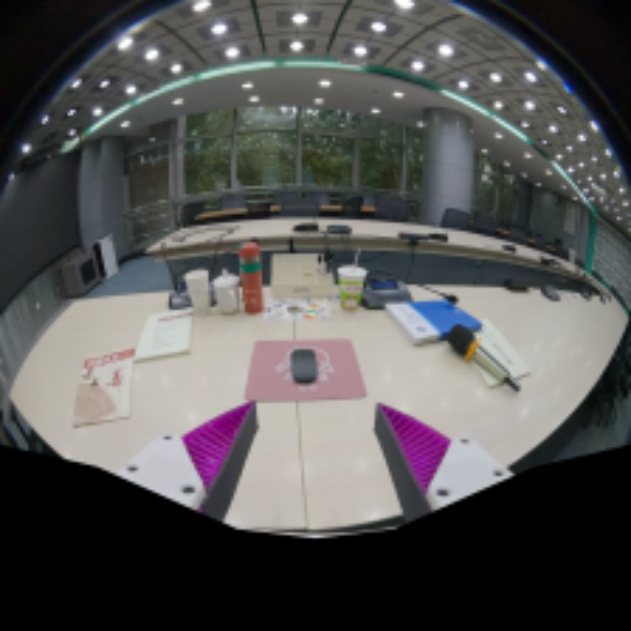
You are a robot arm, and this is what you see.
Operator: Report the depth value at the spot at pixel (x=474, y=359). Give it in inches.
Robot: Roughly 22.5 inches from the viewpoint.
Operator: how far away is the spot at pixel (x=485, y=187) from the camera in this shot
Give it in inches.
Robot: 181.9 inches, roughly.
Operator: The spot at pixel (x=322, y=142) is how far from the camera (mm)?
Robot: About 4386 millimetres from the camera.
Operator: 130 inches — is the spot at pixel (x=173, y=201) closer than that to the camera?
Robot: No.
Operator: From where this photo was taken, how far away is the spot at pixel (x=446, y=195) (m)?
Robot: It's roughly 3.363 metres from the lens.
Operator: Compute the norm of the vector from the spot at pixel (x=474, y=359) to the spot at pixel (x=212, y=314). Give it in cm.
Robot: ~82.4 centimetres
